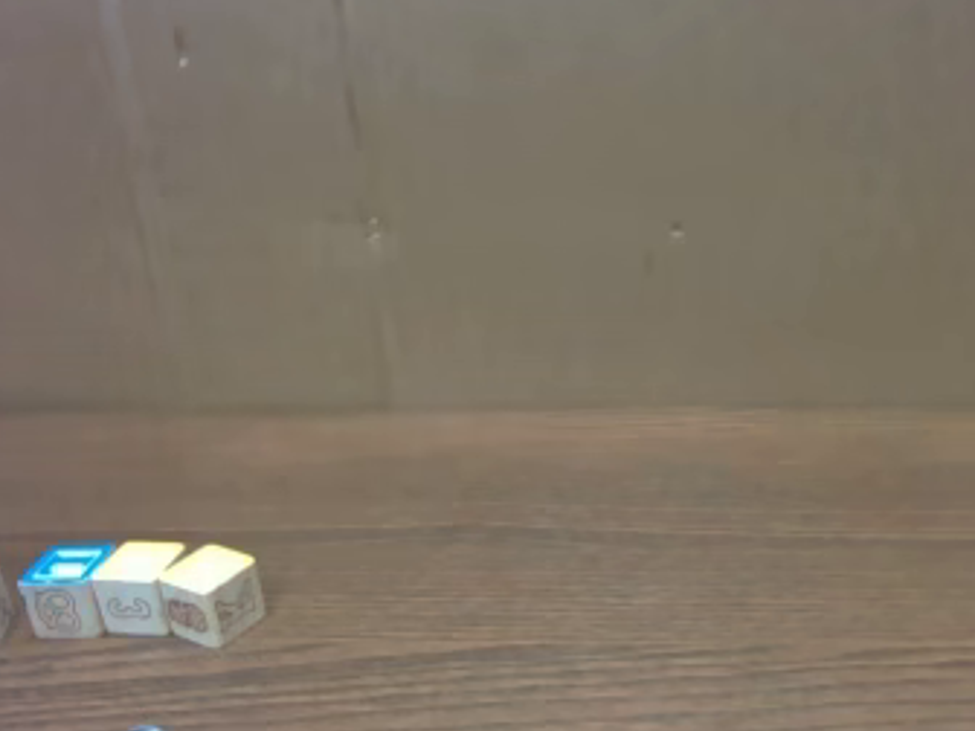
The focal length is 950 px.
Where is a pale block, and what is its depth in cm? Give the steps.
Pixel: (126, 584)
Opposite edges: (133, 632), (141, 539)
Apparent size = √((141 − 133)² + (632 − 539)²) = 93 px
Actual size ≈ 4.1 cm
Distance from the camera = focal length × actual size / apparent size = 950 × 4.1 / 93 = 41.9 cm
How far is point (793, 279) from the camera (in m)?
0.59
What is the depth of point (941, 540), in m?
0.48
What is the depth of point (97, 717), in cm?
36.8
